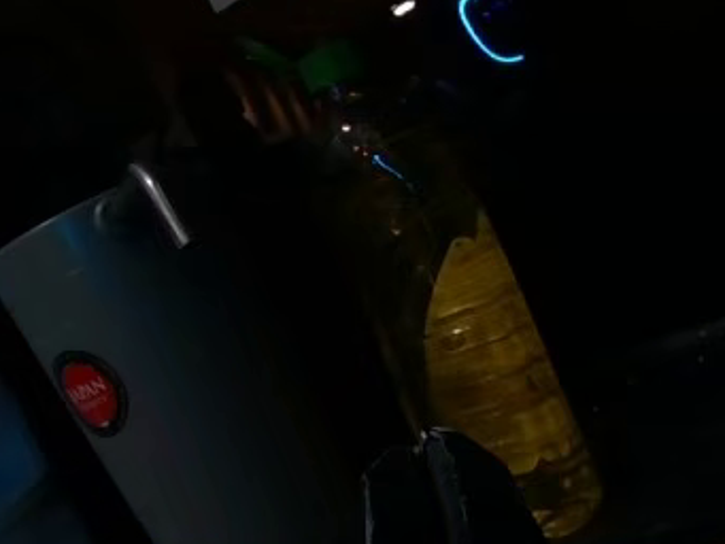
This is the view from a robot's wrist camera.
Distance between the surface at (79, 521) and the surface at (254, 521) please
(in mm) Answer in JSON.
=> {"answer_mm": 187}
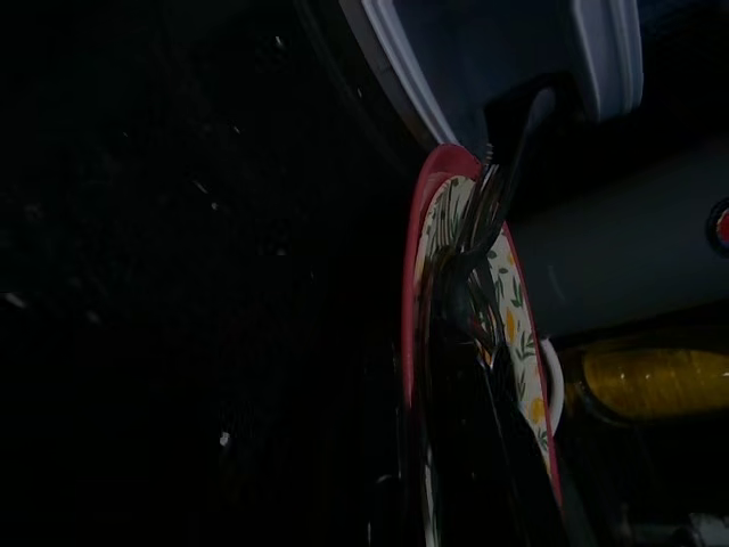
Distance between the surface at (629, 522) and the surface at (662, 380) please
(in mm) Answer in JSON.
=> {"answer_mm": 211}
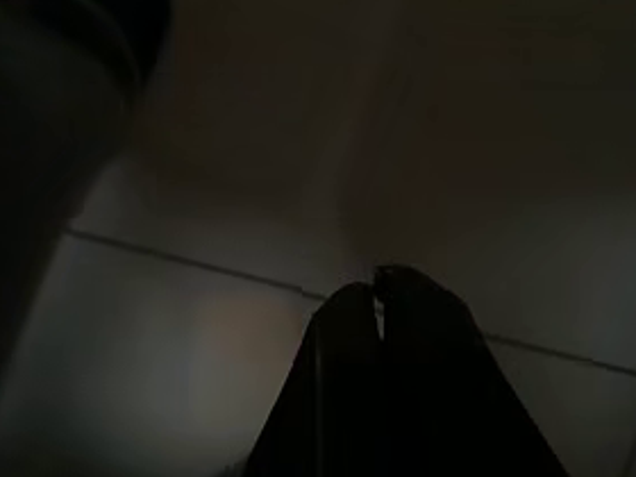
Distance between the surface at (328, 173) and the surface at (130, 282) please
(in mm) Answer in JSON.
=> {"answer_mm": 152}
